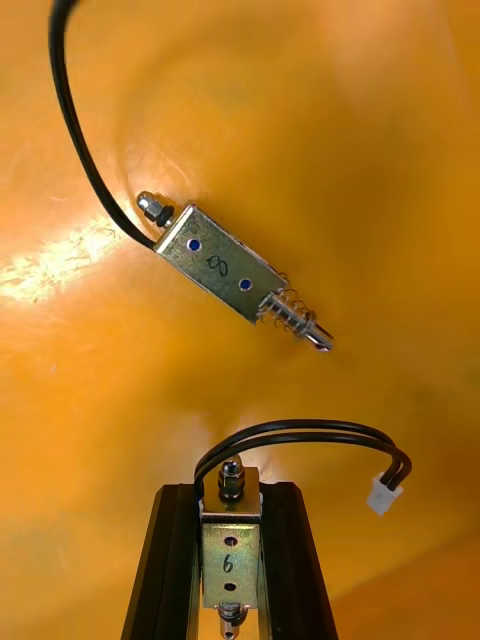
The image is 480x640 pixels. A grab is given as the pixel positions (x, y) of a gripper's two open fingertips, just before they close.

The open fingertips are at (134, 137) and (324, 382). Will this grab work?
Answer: Yes

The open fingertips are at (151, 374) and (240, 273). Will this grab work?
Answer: No

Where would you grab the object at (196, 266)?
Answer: [[198, 324], [284, 215]]

